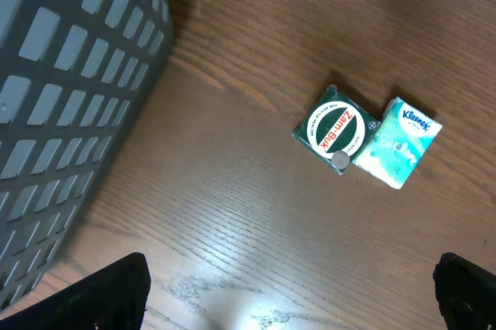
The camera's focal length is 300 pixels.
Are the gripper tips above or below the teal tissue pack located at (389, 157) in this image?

Below.

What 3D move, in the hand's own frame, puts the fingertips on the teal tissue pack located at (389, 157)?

0.10 m to the right, then 0.04 m down, then 0.18 m forward.

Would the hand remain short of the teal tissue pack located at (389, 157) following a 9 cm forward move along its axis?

Yep.

